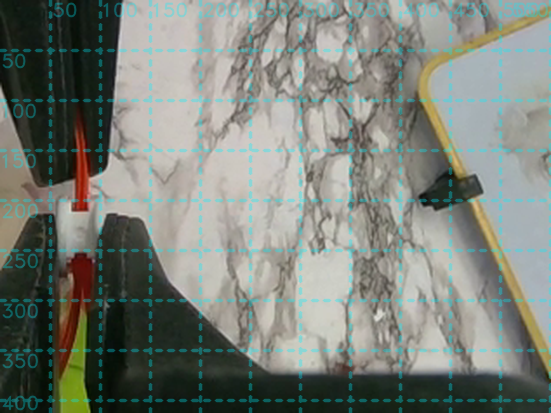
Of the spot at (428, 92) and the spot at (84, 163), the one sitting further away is the spot at (428, 92).
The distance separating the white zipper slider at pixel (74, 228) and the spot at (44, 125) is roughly 20 mm.
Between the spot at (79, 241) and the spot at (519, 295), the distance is 423 mm.
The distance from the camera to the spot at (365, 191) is 493 mm.
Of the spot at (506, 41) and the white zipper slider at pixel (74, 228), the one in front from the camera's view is the white zipper slider at pixel (74, 228).
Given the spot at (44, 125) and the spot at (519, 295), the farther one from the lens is the spot at (519, 295).
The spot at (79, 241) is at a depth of 125 mm.
